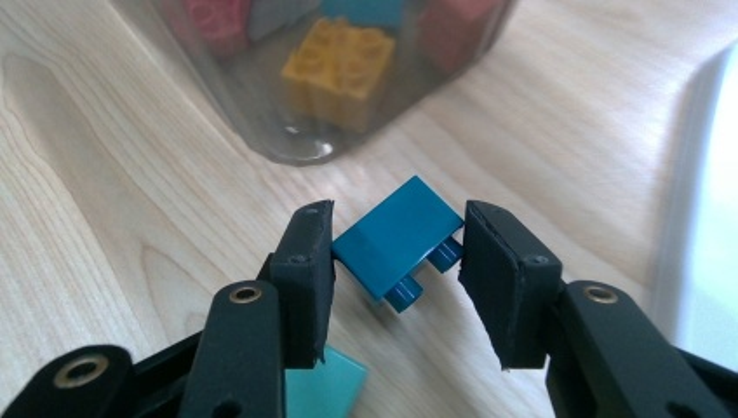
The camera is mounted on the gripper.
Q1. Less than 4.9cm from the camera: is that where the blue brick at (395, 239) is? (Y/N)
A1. N

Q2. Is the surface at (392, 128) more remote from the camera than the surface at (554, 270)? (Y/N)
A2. Y

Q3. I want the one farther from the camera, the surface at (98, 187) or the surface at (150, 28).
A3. the surface at (150, 28)

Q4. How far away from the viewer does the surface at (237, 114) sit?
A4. 15.4cm

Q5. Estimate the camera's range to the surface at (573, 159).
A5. 14.3cm

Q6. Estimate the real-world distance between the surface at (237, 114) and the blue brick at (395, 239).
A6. 9.8cm

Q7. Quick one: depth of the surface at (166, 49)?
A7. 17.2cm

